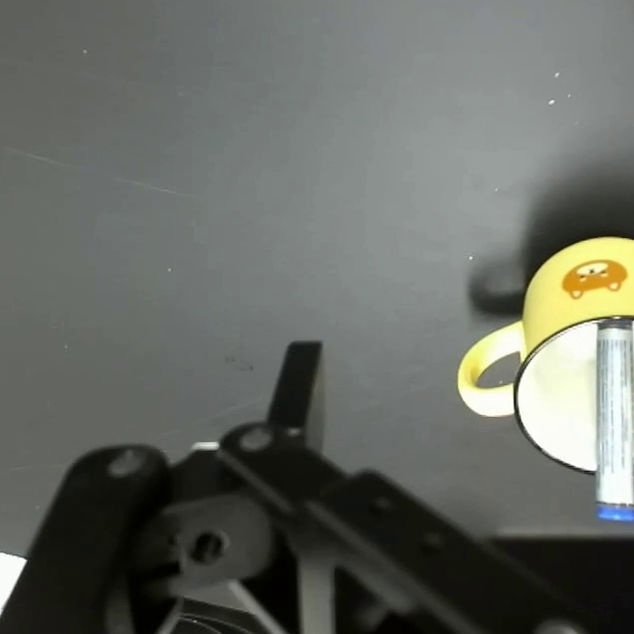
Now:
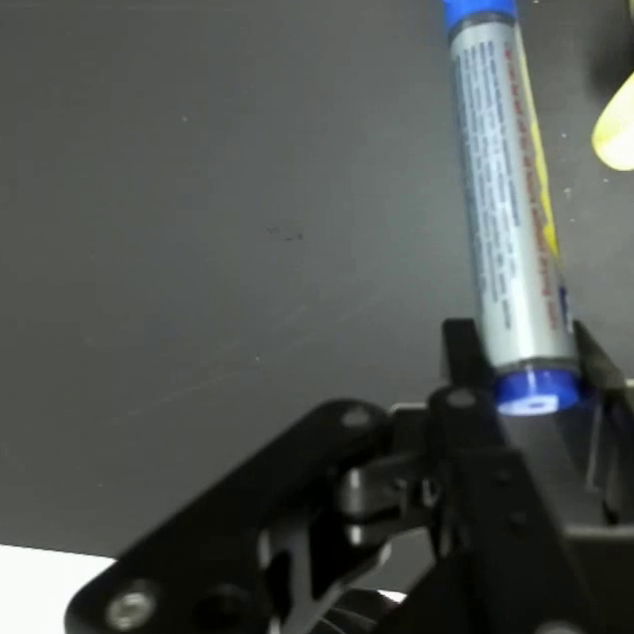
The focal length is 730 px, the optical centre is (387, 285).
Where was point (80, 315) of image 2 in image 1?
[49, 385]
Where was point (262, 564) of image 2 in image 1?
on the gripper
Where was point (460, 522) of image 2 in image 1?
on the gripper
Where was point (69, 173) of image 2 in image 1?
[62, 285]
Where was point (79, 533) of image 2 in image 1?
[14, 540]
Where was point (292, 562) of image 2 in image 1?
on the gripper
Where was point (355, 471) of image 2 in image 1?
on the gripper
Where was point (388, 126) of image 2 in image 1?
[342, 312]
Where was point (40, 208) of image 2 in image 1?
[29, 304]
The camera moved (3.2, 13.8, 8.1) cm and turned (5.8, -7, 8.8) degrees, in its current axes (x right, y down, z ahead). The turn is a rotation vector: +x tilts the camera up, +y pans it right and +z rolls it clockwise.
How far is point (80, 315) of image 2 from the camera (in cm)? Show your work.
Same point in image 1: (49, 385)
Lens distortion: small
With the camera's turn undone = (49, 385) rotated by (-5.8, 7, -8.8) degrees = (170, 498)
Disparity in y = 498 − 315 = 183 px
Pixels from centre = 498 − 285 = 213 px
Depth = (focal length × move down − pixels from centre × move ahead) / disparity = (730 × 13.8 − 213 × 8.1) / 183 = (10074 − 1725.3) / 183 = 8348.7 / 183 = 45.6 cm
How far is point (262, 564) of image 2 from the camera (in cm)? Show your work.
Same point in image 1: it moves with the camera, so can't triangulate
Depth ≈ 9.2 cm
